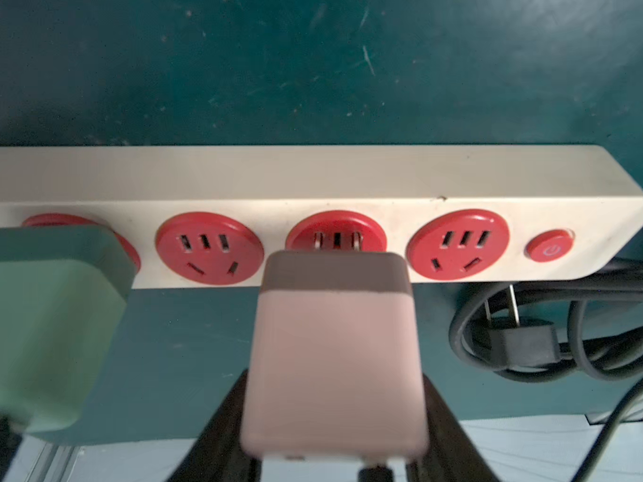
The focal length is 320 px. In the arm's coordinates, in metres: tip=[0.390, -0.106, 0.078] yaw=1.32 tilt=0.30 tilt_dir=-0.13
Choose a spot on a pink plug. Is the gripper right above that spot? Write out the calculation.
Pink plug: at (332, 361)
Where the gripper would land: (329, 218)
Gap right in the picture ≈ 0.000 m
Gap up in the picture ≈ 0.029 m (as if seen from straight overhead; perspective puts the point's pixel below the landing spot)
Picture right, in the arm's axes = (cos(yaw), sin(yaw)) = (cos(1.32), sin(1.32)) = (0.248, 0.969)
Picture up, in the arm's axes = (-sin(yaw), cos(yaw)) = (-0.969, 0.248)
Move = gap right * picture right + gap up * picture up = 0.000 * (0.248, 0.969) + 0.029 * (-0.969, 0.248) = (-0.028, 0.007) m
Goal = tip + move = (0.390, -0.106) + (-0.028, 0.007) = (0.362, -0.099) m
Length of the move = sqrt((-0.028)^2 + 0.007^2) = 0.029 m
Lined up (within 0.02 m)? 0.029 >= 0.02, so no
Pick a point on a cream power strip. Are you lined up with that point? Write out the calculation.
Cream power strip: at (279, 179)
Where the gripper would land: (329, 218)
Gap right in the picture ≈ -0.017 m
Gap up in the picture ≈ 0.037 m
Picture right, in the arm's axes = (cos(yaw), sin(yaw)) = (cos(1.32), sin(1.32)) = (0.248, 0.969)
Picture up, in the arm's axes = (-sin(yaw), cos(yaw)) = (-0.969, 0.248)
Move = gap right * picture right + gap up * picture up = -0.017 * (0.248, 0.969) + 0.037 * (-0.969, 0.248) = (-0.040, -0.007) m
Goal = tip + move = (0.390, -0.106) + (-0.040, -0.007) = (0.350, -0.113) m
Length of the move = sqrt((-0.040)^2 + (-0.007)^2) = 0.041 m
Lined up (within 0.02 m)? 0.041 >= 0.02, so no
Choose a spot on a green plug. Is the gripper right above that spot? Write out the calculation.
Green plug: at (0, 327)
Where the gripper would land: (329, 218)
Gap right in the picture ≈ -0.076 m
Gap up in the picture ≈ 0.034 m (as if seen from straight overhead; perspective puts the point's pixel below the landing spot)
Picture right, in the arm's axes = (cos(yaw), sin(yaw)) = (cos(1.32), sin(1.32)) = (0.248, 0.969)
Picture up, in the arm's axes = (-sin(yaw), cos(yaw)) = (-0.969, 0.248)
Move = gap right * picture right + gap up * picture up = -0.076 * (0.248, 0.969) + 0.034 * (-0.969, 0.248) = (-0.052, -0.065) m
Goal = tip + move = (0.390, -0.106) + (-0.052, -0.065) = (0.338, -0.171) m
Length of the move = sqrt((-0.052)^2 + (-0.065)^2) = 0.083 m
Lined up (within 0.02 m)? 0.083 >= 0.02, so no
